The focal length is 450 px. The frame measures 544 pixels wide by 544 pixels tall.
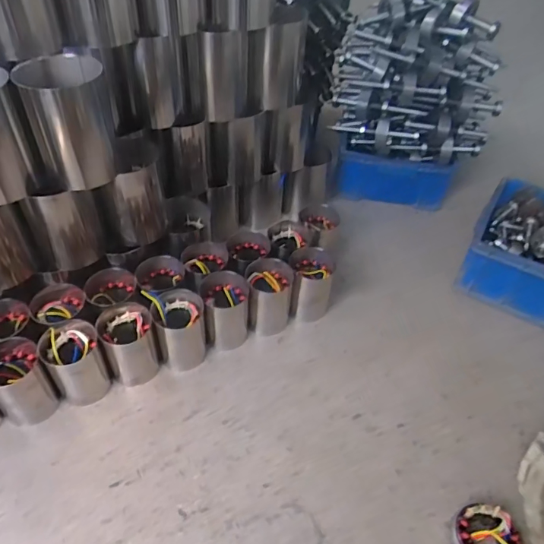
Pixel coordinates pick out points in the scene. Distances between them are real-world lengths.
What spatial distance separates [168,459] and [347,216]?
75.2 centimetres

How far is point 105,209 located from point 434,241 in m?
0.773

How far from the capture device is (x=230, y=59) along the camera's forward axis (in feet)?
2.655

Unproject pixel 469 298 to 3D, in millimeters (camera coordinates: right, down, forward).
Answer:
(406, 54, 948)

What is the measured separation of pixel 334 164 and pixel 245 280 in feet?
1.700

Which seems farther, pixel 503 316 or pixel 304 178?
pixel 304 178

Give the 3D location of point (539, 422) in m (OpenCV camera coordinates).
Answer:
(0.465, 0.261, 0.804)

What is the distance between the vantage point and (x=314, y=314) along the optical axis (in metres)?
0.906

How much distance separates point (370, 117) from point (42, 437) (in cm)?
90.4

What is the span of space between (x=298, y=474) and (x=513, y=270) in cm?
55.2

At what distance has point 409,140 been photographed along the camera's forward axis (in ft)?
3.453

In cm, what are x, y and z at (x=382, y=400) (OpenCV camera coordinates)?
(19.9, 23.1, 82.4)

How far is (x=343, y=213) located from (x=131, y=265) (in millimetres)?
593

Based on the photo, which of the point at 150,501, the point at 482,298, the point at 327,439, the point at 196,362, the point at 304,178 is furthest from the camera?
the point at 304,178

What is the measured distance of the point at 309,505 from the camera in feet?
2.223

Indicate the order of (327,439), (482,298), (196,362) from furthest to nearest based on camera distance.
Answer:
(482,298) > (196,362) > (327,439)

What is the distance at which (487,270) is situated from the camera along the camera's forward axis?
0.912m

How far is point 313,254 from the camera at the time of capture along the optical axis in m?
0.897

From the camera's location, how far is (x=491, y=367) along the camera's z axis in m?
0.868

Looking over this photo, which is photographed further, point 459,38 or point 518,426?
point 459,38

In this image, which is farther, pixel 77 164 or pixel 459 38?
pixel 459 38

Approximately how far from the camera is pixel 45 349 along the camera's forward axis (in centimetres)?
71.7

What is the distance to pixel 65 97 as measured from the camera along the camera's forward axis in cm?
62.3
